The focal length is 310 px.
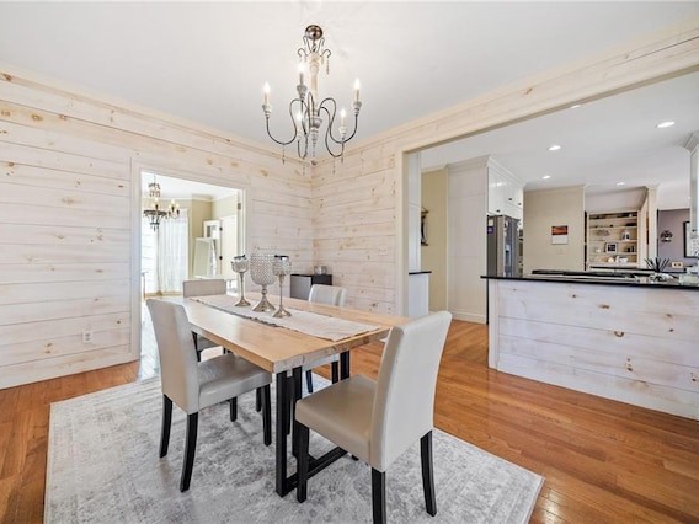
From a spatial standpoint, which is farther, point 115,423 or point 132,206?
point 132,206

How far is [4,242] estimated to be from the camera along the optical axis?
7.78 ft

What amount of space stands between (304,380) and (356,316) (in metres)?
1.09

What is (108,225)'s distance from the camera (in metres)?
2.85

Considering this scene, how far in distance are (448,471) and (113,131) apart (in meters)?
3.74

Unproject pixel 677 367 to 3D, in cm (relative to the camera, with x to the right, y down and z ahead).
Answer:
(216, 69, 214)

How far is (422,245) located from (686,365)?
3600 mm

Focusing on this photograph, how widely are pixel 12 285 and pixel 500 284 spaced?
408cm

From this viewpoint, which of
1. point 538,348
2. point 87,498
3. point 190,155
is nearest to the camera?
point 87,498

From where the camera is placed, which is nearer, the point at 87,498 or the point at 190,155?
the point at 87,498

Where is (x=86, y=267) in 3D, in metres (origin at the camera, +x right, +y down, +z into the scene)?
(-2.36, 0.05, 2.74)

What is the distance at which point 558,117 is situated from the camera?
337 centimetres

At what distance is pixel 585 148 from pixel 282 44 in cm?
426

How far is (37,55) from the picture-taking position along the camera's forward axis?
2.22 metres

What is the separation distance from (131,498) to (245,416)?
767 millimetres

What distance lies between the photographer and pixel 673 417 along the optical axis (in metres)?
2.11

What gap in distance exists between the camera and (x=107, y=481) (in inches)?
56.9

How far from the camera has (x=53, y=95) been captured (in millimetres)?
2542

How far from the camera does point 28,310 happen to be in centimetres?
248

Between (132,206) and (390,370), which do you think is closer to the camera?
(390,370)

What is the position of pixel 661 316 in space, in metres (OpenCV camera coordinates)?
(2.11, 0.37, 2.19)

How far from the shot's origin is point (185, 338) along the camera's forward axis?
1.39 m

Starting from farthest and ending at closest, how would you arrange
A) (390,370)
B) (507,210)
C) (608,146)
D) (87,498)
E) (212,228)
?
(212,228) > (507,210) > (608,146) > (87,498) > (390,370)
